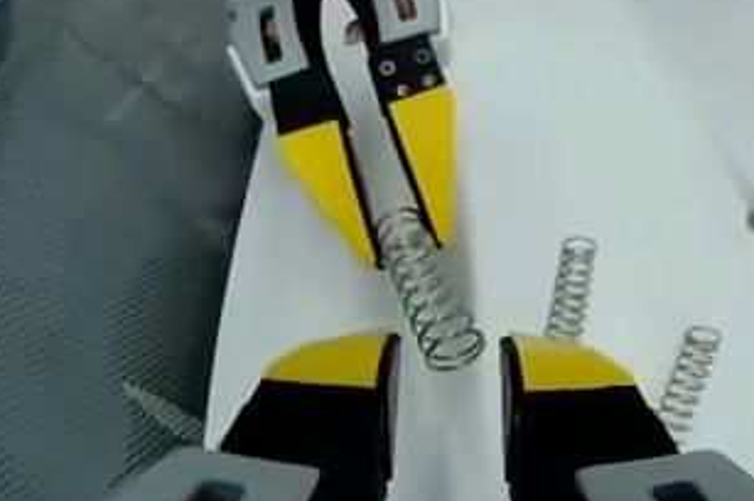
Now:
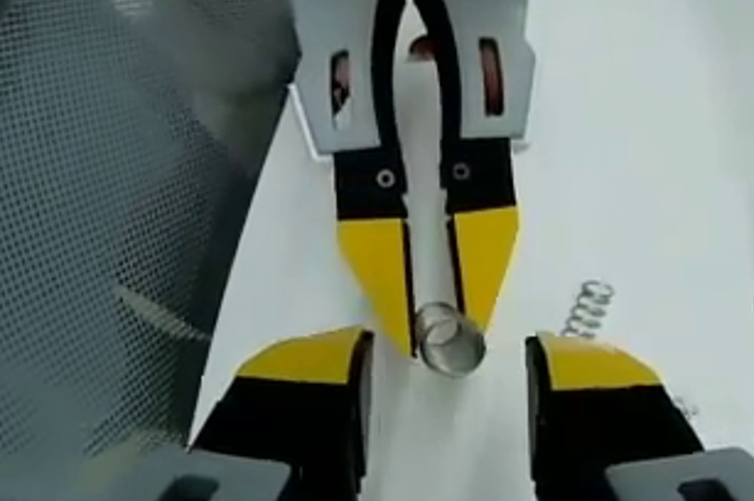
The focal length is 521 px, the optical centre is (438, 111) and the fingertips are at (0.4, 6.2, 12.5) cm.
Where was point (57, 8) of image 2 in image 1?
[35, 93]
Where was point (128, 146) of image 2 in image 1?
[110, 229]
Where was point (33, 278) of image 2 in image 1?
[24, 342]
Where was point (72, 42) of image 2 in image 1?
[51, 127]
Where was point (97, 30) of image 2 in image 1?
[72, 117]
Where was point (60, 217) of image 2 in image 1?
[49, 289]
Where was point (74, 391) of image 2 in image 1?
[70, 461]
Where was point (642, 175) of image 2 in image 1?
[597, 141]
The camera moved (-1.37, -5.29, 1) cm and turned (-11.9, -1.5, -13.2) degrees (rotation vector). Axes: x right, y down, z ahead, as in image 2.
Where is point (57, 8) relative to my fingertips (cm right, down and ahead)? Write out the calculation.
Match in image 1: (35, 93)
Lens distortion: noticeable, but triangulation still works here
With the camera's turn undone = (35, 93) rotated by (11.9, 1.5, 13.2) degrees = (65, -110)
Shift in y = -110 - 8 = -118 px
Pixels from centre = -110 - 111 = -221 px
Depth = (focal length * move down - pixels from centre * move ahead) / shift = (521 * (-5.29) - (-221) * 1) / (-118) = (-2756.09 - (-221)) / (-118) = -2535.09 / (-118) = 21.5 cm
Right of the camera: about -19.9 cm
Down from the camera: about -5.4 cm
From the fingertips = (right, down, depth) - fingertips = (-19.9, -5.4, 21.5) - (0.4, 6.2, 12.5) = (-20.3, -11.6, 9.0) cm
Is that point where the fingertips would close? no
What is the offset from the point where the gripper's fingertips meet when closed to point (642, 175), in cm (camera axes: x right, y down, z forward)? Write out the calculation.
Match in image 1: (597, 141)
Lens distortion: small
With the camera's turn undone = (597, 141) rotated by (11.9, 1.5, 13.2) degrees = (614, 71)
Shift in y = 71 - 175 = -104 px
Pixels from centre = 71 - 111 = -40 px
Depth = (focal length * move down - pixels from centre * move ahead) / shift = (521 * (-5.29) - (-40) * 1) / (-104) = (-2756.09 - (-40)) / (-104) = -2716.09 / (-104) = 26.1 cm
Right of the camera: about 10.9 cm
Down from the camera: about 3.4 cm
From the fingertips = (right, down, depth) - fingertips = (10.9, 3.4, 26.1) - (0.4, 6.2, 12.5) = (10.5, -2.8, 13.6) cm
Is that point where the fingertips would close? no
